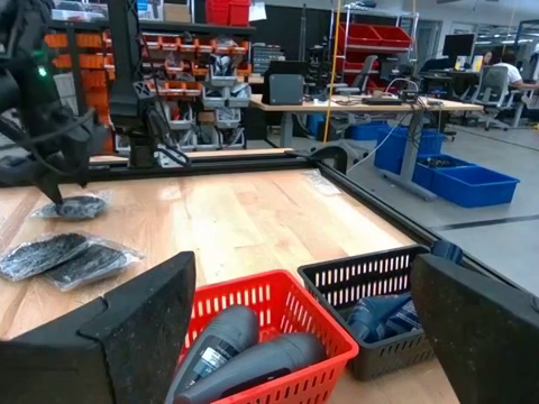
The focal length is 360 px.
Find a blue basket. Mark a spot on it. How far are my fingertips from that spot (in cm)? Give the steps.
Where the fingertips would meet: at (300, 265), depth ≈ 10.9 cm
Blue basket: at (474, 186), depth ≈ 276.5 cm
Forward = object depth - fingertip depth = 276.5 - 10.9 = 265.6 cm
Right of the fingertips ≈ 159.7 cm
Down from the fingertips ≈ -14.7 cm
Distance = √(forward² + right² + down²) = √(265.6² + 159.7² + (-14.7)²) = 310.3 cm
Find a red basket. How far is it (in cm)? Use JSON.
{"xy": [270, 291], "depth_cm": 32.4}
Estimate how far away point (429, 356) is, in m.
0.31
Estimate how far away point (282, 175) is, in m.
0.75
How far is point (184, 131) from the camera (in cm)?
229.2
